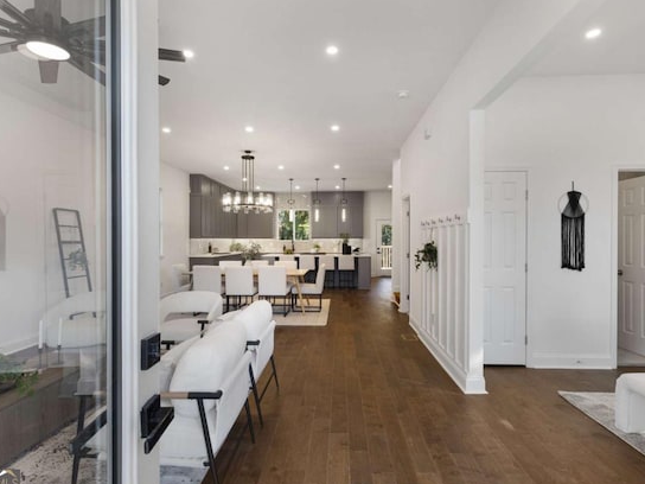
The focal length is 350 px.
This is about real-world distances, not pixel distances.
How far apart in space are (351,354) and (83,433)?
3.68m

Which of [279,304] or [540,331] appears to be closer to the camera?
[540,331]

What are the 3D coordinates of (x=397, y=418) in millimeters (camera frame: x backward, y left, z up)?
(-2703, -574, -1343)

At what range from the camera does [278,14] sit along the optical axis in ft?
8.54

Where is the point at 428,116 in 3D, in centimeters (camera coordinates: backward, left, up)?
(-437, -131, 154)

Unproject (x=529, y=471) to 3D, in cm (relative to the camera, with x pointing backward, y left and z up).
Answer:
(-210, -123, -136)

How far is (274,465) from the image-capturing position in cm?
215

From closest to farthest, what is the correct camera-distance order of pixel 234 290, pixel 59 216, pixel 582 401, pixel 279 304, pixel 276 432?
pixel 59 216 < pixel 276 432 < pixel 582 401 < pixel 234 290 < pixel 279 304

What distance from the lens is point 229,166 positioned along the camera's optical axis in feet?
25.6

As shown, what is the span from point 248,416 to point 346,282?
7685mm

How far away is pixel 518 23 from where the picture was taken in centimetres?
228

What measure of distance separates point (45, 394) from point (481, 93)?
323 cm

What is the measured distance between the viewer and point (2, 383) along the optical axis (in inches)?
24.2

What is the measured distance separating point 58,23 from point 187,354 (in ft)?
4.81

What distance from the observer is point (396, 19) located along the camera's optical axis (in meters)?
2.65

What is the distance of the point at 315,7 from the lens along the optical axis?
252cm

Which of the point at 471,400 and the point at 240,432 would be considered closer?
the point at 240,432

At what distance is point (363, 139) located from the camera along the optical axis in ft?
18.7

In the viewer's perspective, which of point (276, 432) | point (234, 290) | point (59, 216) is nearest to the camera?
point (59, 216)

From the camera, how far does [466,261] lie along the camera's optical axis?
3.24 meters

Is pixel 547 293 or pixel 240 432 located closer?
pixel 240 432

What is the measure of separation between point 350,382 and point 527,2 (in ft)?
10.6

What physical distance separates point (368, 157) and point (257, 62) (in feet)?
12.9
